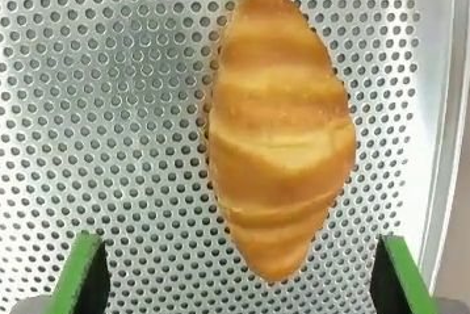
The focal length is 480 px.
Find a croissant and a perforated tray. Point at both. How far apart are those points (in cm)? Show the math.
Croissant: at (280, 129), depth ≈ 19.3 cm
Perforated tray: at (16, 50), depth ≈ 20.4 cm
Difference across the image ≈ 12.6 cm
Depth difference = 20.4 - 19.3 = 1.1 cm
Distance = √(difference across the image² + depth difference²) = √(12.6² + 1.1²) = 12.6 cm
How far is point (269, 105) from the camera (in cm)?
19.3
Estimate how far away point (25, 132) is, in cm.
21.6
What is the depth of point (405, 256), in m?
0.119
